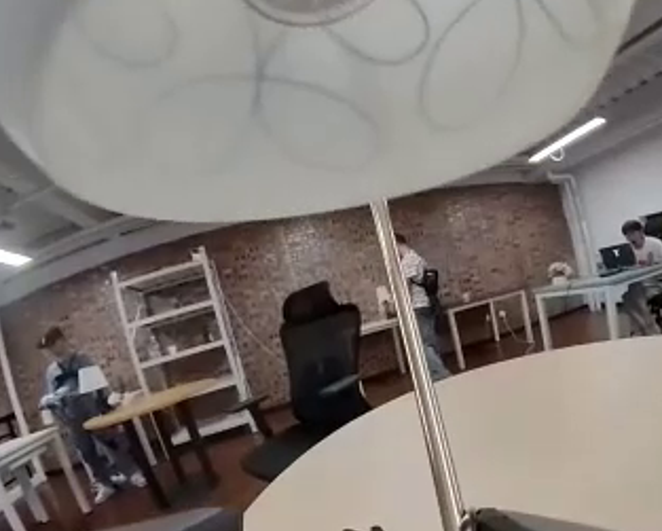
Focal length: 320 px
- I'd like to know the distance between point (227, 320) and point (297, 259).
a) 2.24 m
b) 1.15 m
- b) 1.15 m
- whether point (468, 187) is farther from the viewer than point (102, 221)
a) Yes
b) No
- a) Yes
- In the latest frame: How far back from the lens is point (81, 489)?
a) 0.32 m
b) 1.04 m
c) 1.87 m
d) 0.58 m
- c) 1.87 m
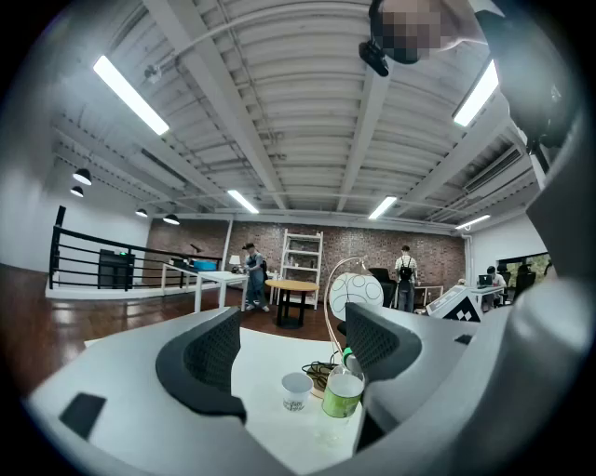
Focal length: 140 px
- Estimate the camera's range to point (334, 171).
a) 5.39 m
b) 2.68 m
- b) 2.68 m
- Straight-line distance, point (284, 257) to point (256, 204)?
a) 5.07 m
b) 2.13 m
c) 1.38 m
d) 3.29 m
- b) 2.13 m
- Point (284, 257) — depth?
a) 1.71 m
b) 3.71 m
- b) 3.71 m
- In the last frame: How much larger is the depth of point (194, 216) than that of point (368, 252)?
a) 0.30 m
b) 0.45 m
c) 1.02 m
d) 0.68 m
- c) 1.02 m
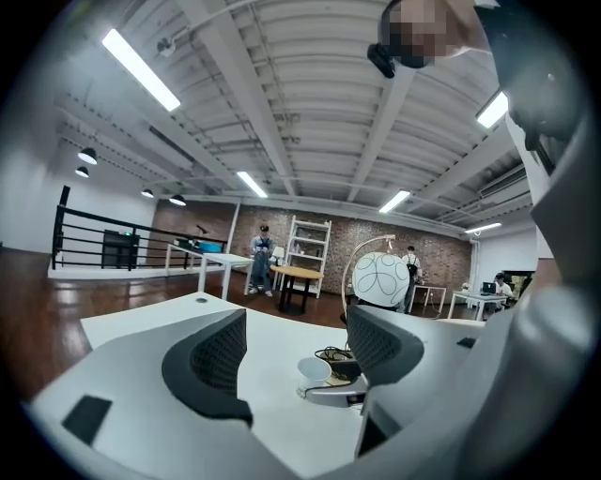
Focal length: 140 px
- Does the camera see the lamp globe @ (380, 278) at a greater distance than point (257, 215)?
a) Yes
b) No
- b) No
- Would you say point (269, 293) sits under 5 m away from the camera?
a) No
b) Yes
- b) Yes
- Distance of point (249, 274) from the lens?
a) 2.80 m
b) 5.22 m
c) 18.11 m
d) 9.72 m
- a) 2.80 m
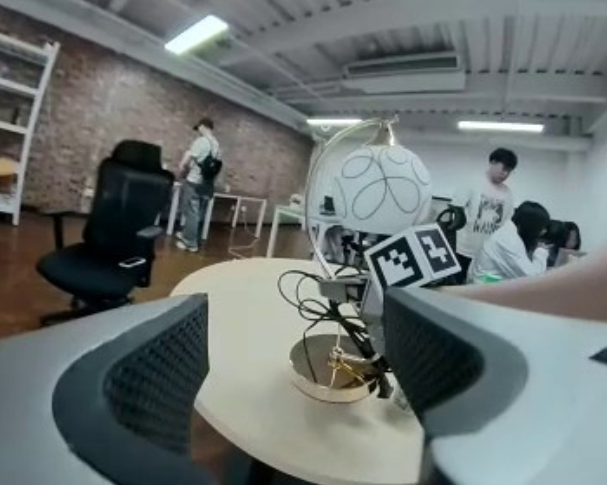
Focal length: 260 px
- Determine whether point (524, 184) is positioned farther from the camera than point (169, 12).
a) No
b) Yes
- b) Yes
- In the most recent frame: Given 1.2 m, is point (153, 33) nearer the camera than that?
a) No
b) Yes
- a) No
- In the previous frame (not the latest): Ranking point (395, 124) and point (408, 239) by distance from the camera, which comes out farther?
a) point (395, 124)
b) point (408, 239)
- b) point (408, 239)
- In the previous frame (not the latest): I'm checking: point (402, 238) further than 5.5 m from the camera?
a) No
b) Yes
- a) No
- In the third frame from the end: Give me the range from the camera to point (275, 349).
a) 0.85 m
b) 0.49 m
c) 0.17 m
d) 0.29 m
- b) 0.49 m
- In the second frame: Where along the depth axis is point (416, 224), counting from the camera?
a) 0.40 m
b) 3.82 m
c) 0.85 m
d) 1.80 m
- b) 3.82 m
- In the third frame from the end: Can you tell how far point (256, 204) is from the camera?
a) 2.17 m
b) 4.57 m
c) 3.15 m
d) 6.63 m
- b) 4.57 m
